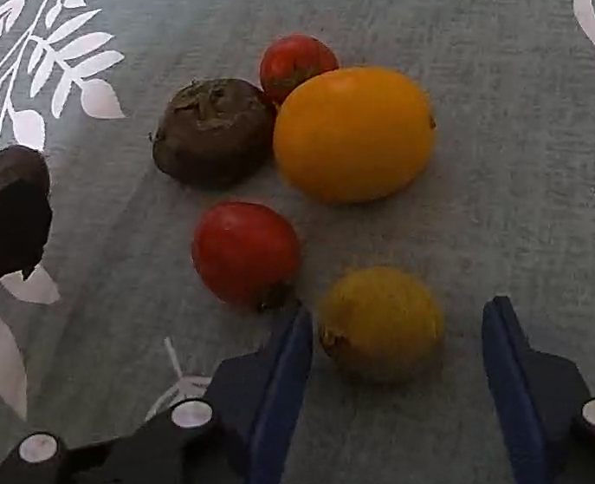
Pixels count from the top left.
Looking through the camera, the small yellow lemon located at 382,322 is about 0.112 m away.
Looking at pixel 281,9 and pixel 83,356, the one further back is pixel 281,9.
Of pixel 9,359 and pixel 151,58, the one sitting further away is pixel 151,58.
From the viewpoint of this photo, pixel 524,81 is 0.156 m away.
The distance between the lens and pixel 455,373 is 0.121 m.
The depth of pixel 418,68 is 0.173 m.
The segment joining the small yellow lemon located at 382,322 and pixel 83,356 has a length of 0.098 m.
